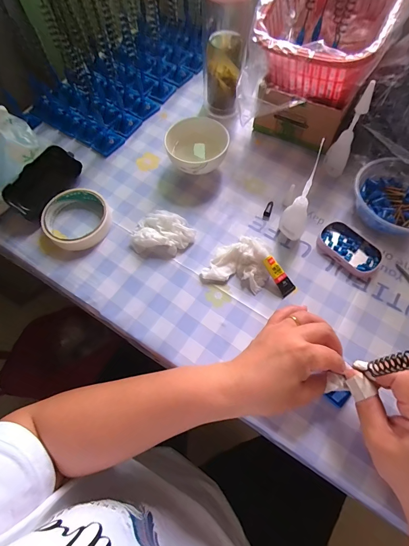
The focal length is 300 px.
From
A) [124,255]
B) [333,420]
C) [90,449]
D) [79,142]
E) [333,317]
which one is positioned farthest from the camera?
[79,142]

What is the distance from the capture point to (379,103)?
0.385 meters

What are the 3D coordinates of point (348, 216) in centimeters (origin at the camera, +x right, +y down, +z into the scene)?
(19.6, -7.6, 41.3)

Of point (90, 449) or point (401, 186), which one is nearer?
point (90, 449)

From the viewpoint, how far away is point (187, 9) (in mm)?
545

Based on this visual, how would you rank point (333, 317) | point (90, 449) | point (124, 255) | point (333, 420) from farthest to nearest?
1. point (124, 255)
2. point (333, 317)
3. point (333, 420)
4. point (90, 449)

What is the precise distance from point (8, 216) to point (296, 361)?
1.337 feet

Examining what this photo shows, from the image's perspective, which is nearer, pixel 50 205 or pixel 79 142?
pixel 50 205

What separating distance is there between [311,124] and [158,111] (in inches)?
9.79

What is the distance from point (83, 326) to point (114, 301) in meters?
0.669

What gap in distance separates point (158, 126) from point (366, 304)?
408 millimetres

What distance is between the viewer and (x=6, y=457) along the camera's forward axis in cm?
25.3

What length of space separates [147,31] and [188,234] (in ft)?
1.275

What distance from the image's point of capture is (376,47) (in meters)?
0.335

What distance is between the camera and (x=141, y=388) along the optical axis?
11.66 inches

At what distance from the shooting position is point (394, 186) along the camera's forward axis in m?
0.411

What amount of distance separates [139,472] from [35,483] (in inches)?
6.11

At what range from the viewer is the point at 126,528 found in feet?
0.852

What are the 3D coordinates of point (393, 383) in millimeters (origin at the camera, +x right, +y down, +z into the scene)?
(152, 88, 244)

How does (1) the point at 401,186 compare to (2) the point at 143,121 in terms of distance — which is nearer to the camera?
(1) the point at 401,186

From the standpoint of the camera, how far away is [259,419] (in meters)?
0.309

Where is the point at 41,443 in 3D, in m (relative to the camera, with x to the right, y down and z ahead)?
(-0.148, 0.154, 0.276)

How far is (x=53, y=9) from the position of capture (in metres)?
0.409
